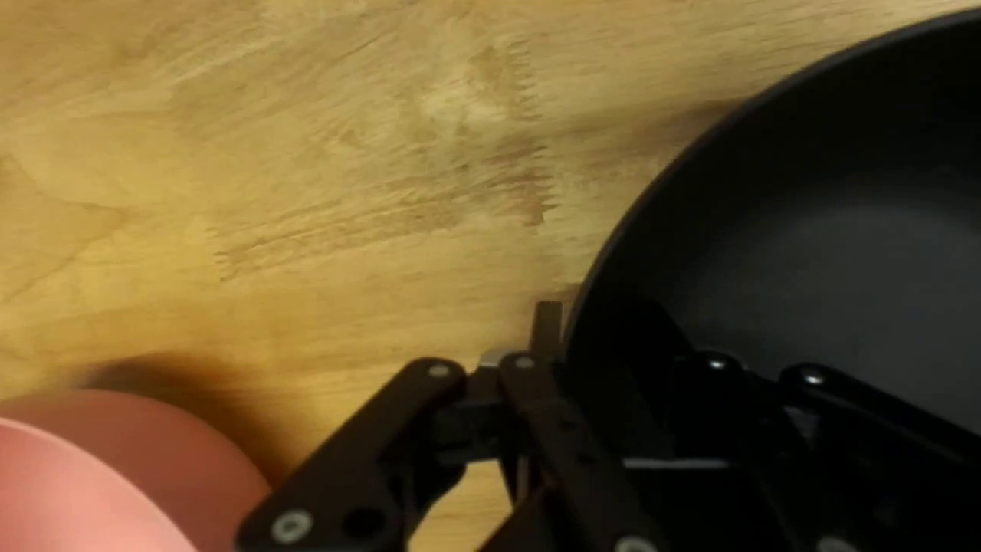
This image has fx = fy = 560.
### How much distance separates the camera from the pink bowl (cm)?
About 25.9 cm.

